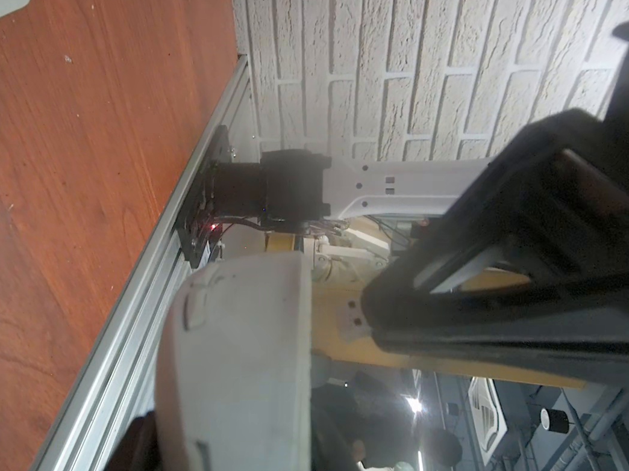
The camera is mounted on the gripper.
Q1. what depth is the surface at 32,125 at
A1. It's 7.1 in away.

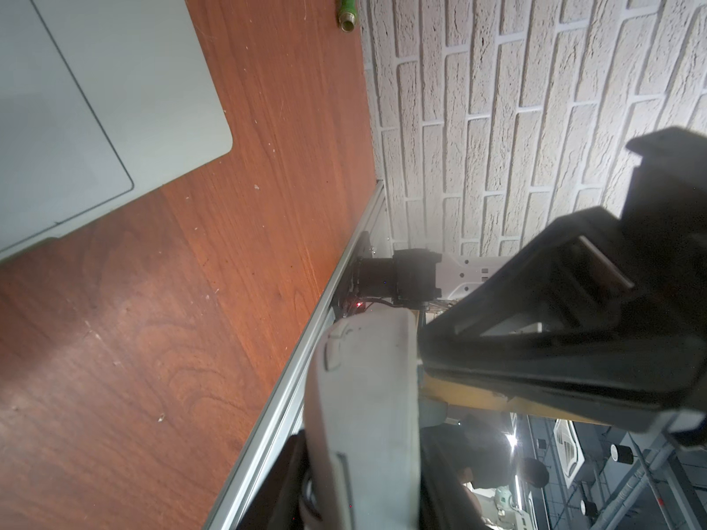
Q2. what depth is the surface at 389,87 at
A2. It's 24.0 in away.

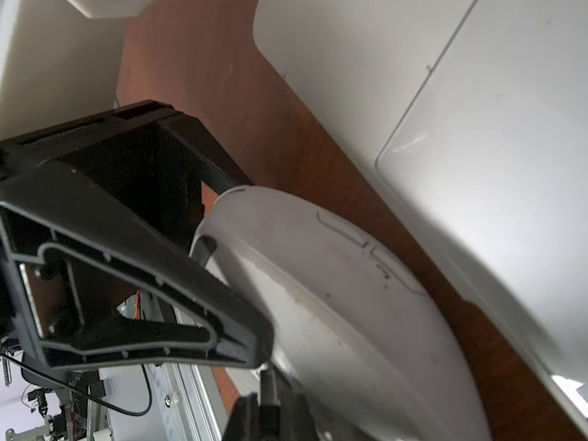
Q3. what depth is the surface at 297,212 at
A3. It's 4.3 in away.

